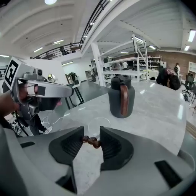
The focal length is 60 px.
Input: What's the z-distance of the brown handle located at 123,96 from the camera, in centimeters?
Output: Somewhere near 18.8 centimeters.
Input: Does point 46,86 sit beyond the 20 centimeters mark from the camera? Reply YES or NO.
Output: NO
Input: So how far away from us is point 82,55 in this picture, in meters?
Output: I'd say 3.919 meters.
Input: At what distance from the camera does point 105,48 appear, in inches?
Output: I'd say 144.8 inches.
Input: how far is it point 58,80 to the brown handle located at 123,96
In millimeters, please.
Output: approx 3797 millimeters
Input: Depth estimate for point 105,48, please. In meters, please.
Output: I'd say 3.787 meters.
